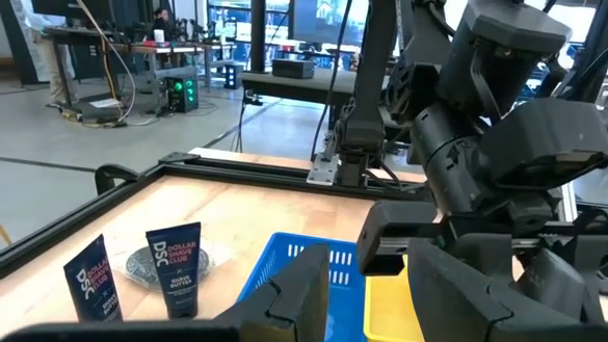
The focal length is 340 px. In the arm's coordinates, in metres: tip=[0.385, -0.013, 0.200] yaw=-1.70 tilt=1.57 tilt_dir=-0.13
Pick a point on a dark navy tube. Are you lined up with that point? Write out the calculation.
Dark navy tube: at (88, 274)
Spot straight below the gripper: below the image
Error right in the image ~ -0.194 m
Error up in the image ~ 0.125 m
Image right, in the arm's axes = (cos(yaw), sin(yaw)) = (cos(-1.70), sin(-1.70)) = (-0.129, -0.992)
Image up, in the arm's axes = (-sin(yaw), cos(yaw)) = (0.992, -0.129)
Move = error right * image right + error up * image up = -0.194 * (-0.129, -0.992) + 0.125 * (0.992, -0.129) = (0.149, 0.176) m
New position = tip + move = (0.385, -0.013) + (0.149, 0.176) = (0.534, 0.163) m
Distance to move = sqrt(0.149**2 + 0.176**2) = 0.231 m
Lined up (within 0.02 m)? 0.231 >= 0.02, so no
